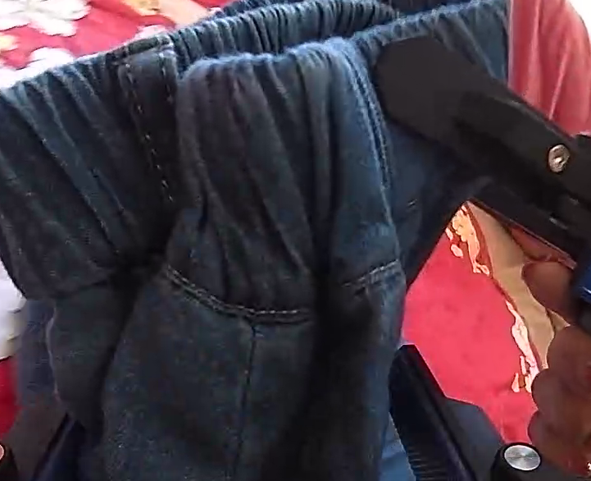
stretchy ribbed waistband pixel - [101, 119]
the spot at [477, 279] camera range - 500 mm
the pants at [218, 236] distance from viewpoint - 81 mm
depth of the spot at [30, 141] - 77 mm
